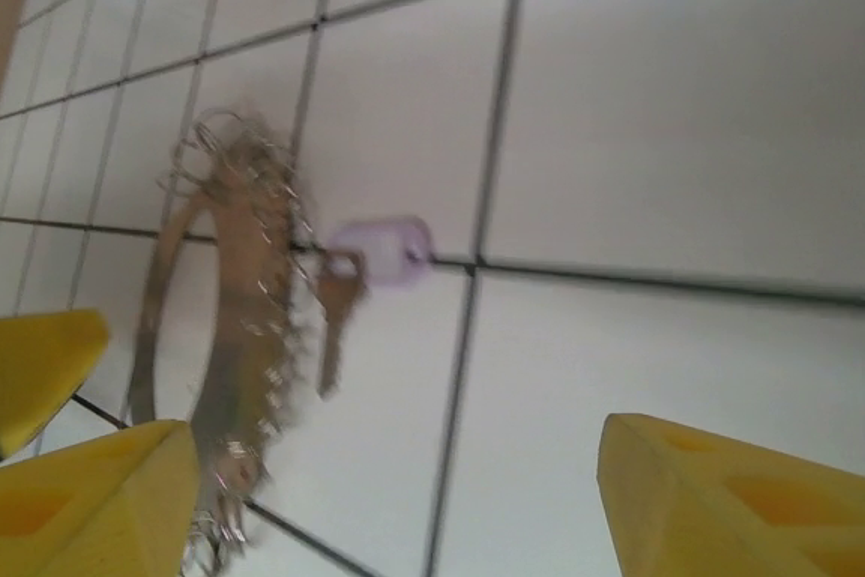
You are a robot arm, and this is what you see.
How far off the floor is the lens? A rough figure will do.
about 153 mm
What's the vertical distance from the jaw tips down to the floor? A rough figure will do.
about 77 mm
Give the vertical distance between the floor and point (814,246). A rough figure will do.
about 0 mm
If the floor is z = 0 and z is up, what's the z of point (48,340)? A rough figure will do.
about 62 mm
